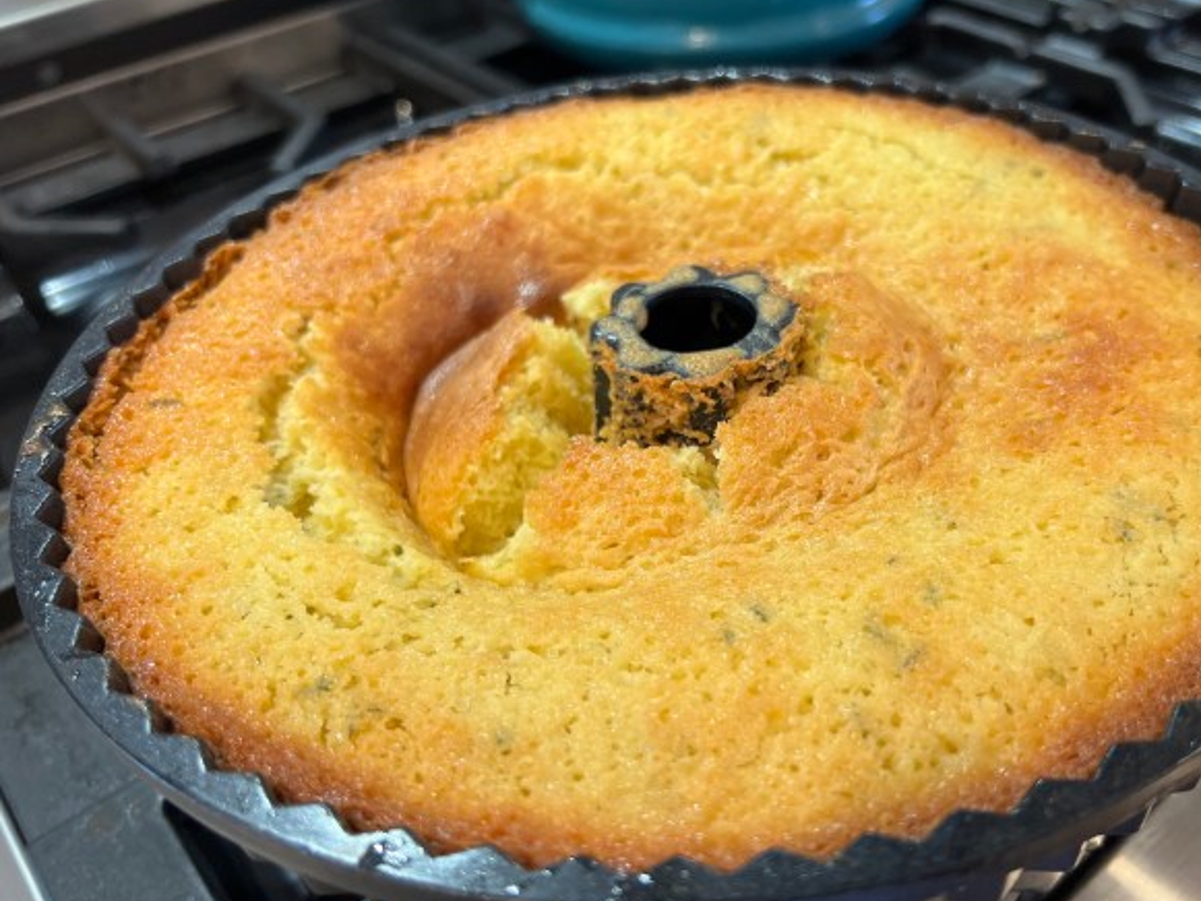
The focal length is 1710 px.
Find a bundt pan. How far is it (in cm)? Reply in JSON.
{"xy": [778, 887], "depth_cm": 25.7}
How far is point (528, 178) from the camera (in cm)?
41.5
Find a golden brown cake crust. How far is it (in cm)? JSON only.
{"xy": [745, 573], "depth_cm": 31.8}
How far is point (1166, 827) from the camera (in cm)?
36.5
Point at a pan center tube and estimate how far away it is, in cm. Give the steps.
Location: (689, 354)
Endpoints: (596, 404), (792, 300)
Apparent size = √((792 - 596)² + (404 - 300)²) = 222 px
True size ≈ 4.5 cm
Depth = focal length × true size / apparent size = 1710 × 4.5 / 222 = 34.7 cm
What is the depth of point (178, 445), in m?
0.348
